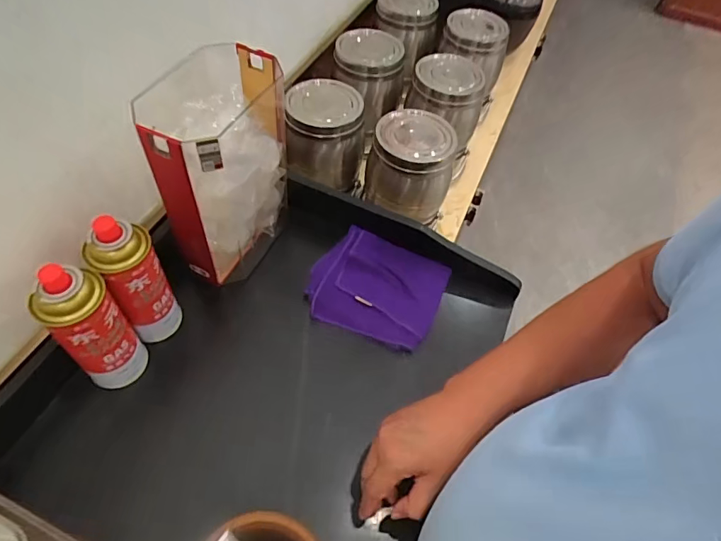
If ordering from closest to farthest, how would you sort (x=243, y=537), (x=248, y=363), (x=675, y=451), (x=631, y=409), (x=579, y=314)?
(x=675, y=451)
(x=631, y=409)
(x=243, y=537)
(x=579, y=314)
(x=248, y=363)

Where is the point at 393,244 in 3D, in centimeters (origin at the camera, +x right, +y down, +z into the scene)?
(4.9, -3.8, 69.7)

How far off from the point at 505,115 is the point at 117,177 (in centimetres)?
87.7

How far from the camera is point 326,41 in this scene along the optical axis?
0.973 meters

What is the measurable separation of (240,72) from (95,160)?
201 millimetres

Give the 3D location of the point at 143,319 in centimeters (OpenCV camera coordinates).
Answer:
(-25.5, 5.7, 55.1)

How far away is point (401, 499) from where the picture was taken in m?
0.458

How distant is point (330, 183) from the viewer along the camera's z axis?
83.5cm

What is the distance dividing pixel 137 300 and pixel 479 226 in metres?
1.618

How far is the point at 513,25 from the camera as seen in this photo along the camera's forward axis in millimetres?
1070

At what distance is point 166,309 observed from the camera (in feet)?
1.856

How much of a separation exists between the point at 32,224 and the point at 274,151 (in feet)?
0.940

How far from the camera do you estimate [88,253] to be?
1.539 ft

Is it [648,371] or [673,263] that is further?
[673,263]

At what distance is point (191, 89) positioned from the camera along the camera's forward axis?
1.943 ft

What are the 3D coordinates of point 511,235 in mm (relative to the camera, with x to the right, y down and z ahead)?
(651, -151, 2023)

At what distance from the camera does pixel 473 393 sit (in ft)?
1.500

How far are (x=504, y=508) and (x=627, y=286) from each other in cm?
23.6

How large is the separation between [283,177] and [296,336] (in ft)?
0.754

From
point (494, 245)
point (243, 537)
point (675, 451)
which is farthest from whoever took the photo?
point (494, 245)

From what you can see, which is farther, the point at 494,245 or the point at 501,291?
the point at 494,245

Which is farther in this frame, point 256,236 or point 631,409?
point 256,236

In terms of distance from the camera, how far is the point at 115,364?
1.712 ft
